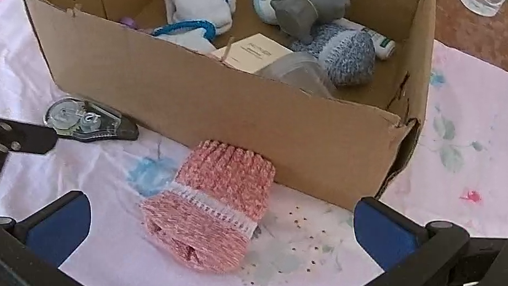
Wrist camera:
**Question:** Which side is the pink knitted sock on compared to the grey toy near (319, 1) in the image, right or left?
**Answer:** Left.

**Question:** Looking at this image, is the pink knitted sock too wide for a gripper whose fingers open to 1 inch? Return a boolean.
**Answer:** True

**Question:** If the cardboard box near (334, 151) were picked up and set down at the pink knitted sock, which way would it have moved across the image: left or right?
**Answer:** Left.

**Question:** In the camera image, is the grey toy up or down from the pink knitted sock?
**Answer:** Up.

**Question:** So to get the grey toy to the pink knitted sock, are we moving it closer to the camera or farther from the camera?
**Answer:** Closer.

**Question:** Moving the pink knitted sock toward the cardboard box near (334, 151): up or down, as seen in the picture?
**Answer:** Up.

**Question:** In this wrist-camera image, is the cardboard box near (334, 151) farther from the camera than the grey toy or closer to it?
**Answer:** Closer.

